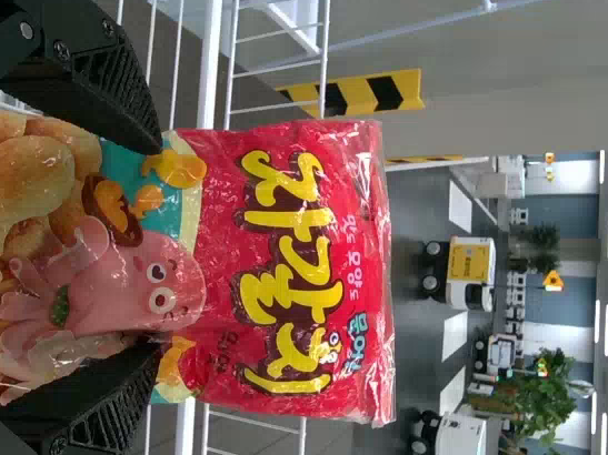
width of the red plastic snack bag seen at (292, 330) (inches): 3.4
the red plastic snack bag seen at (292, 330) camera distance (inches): 7.2
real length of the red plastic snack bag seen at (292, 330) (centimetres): 12.9
